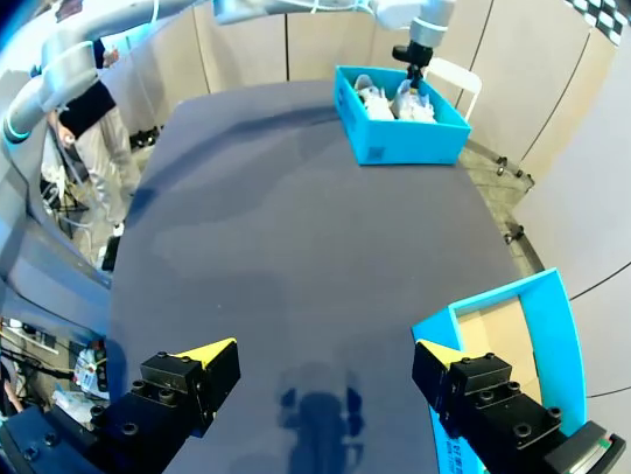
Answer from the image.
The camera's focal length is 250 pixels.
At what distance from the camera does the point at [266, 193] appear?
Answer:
I'd estimate 555 mm.
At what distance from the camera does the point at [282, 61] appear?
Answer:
I'd estimate 1463 mm.
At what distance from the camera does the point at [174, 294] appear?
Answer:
I'd estimate 425 mm.
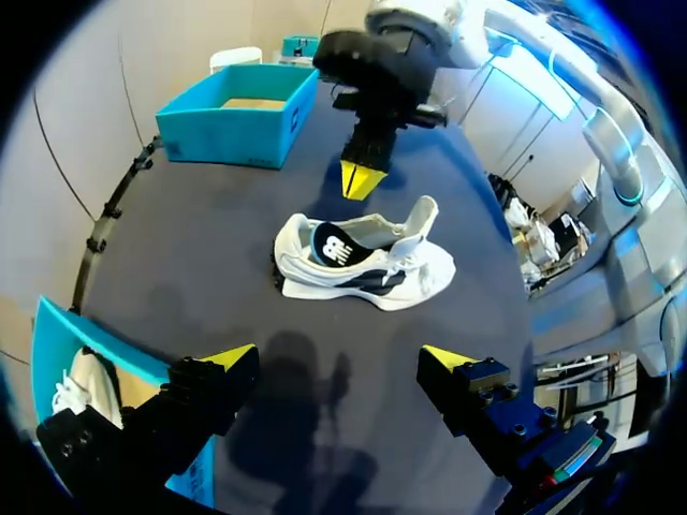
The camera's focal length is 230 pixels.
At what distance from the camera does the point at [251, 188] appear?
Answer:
I'd estimate 401 mm.
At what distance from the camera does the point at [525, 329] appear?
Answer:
I'd estimate 390 mm.
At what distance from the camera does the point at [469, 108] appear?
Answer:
I'd estimate 1494 mm.
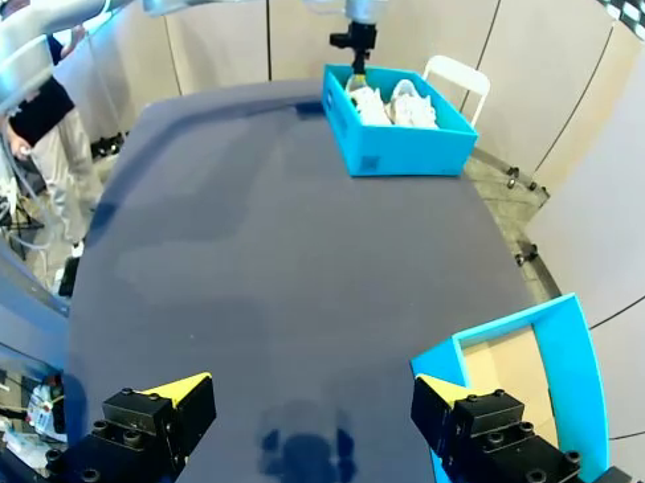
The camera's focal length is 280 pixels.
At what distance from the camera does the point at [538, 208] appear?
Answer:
I'd estimate 1846 mm.
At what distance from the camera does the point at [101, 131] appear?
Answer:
I'd estimate 1801 mm.
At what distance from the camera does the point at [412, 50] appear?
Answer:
I'd estimate 1577 mm.
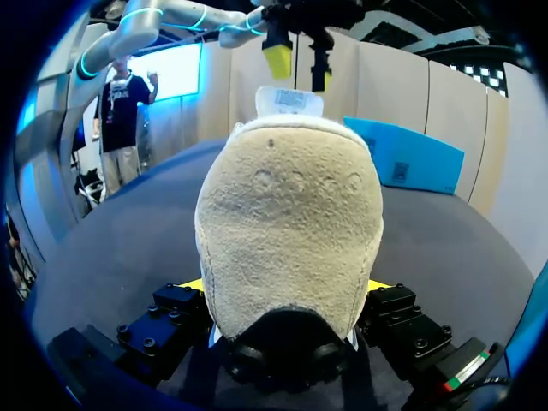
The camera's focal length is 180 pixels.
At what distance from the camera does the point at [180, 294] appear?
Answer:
I'd estimate 70 mm.
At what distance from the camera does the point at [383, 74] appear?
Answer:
I'd estimate 1241 mm.
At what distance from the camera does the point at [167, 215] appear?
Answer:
I'd estimate 225 mm.
